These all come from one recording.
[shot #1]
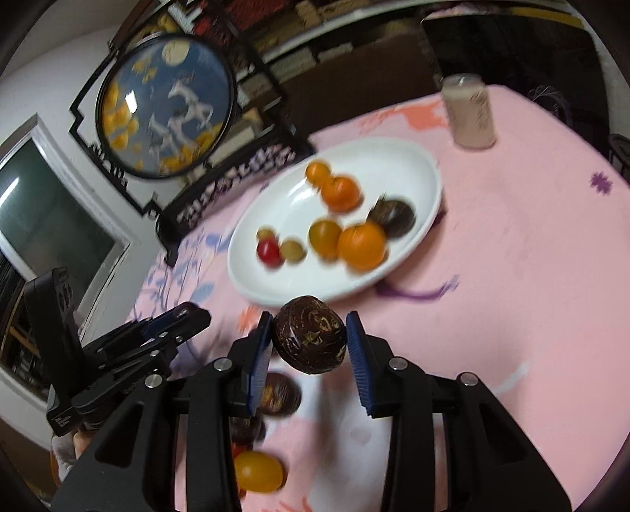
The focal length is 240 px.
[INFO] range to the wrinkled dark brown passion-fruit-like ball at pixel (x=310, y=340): 11 centimetres
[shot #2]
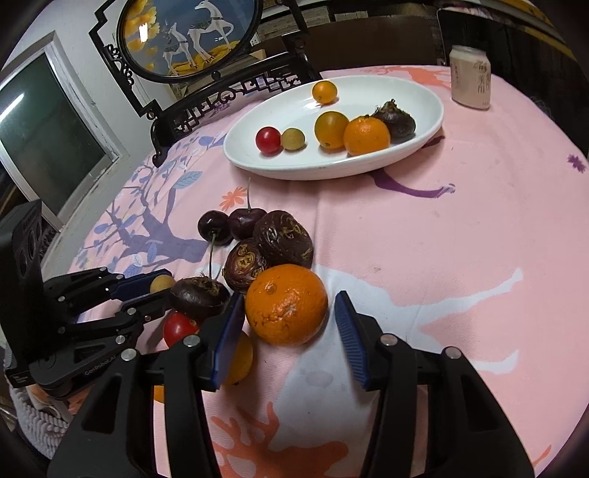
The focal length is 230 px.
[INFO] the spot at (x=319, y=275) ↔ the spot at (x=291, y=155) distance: 14 centimetres
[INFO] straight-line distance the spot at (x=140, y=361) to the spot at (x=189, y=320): 6 centimetres
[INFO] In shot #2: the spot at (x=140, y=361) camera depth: 6 centimetres
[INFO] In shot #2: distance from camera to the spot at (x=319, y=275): 14 centimetres
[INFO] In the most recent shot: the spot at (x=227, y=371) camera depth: 8 centimetres
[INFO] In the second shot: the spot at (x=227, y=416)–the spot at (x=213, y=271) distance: 11 centimetres
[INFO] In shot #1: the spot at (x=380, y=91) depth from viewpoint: 82 centimetres
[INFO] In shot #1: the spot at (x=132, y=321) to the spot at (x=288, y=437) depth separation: 4 centimetres
